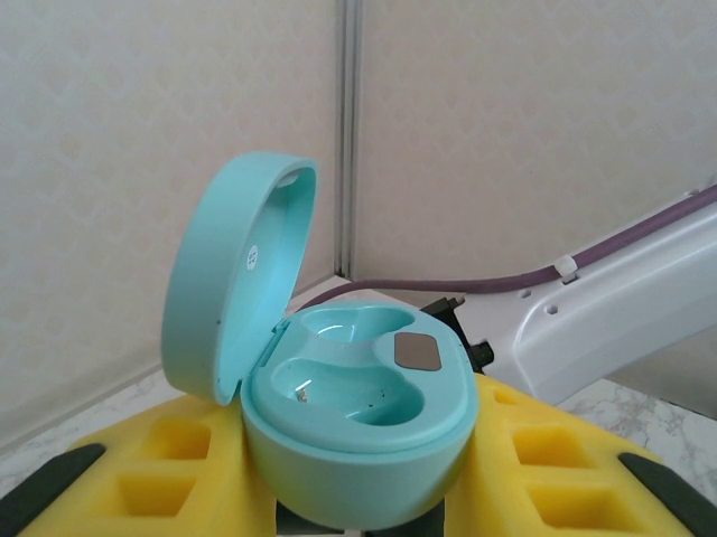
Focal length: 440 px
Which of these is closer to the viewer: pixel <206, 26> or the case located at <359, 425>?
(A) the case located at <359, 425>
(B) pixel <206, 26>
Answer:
A
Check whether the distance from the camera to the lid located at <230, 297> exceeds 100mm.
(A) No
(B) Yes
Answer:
A
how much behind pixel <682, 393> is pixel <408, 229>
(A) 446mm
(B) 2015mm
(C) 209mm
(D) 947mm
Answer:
C
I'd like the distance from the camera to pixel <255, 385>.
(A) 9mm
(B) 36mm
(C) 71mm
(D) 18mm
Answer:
C
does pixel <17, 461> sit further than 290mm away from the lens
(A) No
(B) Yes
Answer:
B
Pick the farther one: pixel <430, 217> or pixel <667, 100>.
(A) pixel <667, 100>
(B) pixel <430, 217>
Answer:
B
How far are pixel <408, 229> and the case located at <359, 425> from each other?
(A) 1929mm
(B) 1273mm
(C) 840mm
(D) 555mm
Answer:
C
